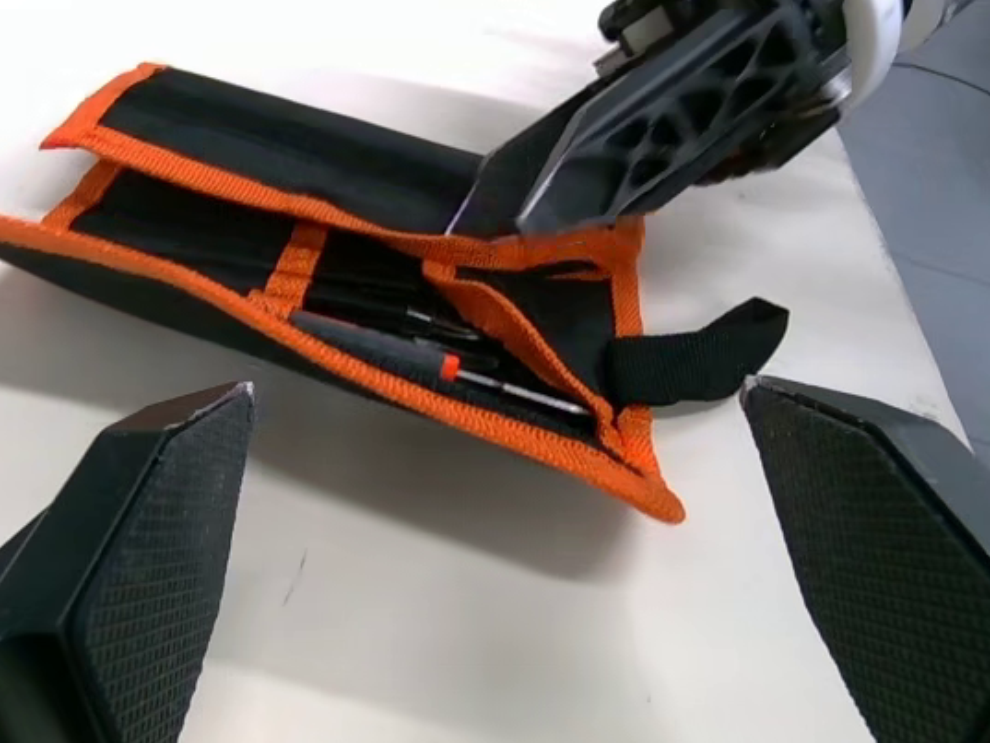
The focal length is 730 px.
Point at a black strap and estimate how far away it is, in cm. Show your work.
Pixel: (703, 365)
Endpoints: (692, 332), (712, 399)
Apparent span = sqrt((712 - 692)**2 + (399 - 332)**2) = 70 px
True span ~ 1.9 cm
Depth = focal length * true span / apparent span = 730 * 1.9 / 70 = 19.8 cm
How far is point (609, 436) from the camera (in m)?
0.17
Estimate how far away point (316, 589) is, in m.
0.14
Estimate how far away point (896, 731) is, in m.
0.07
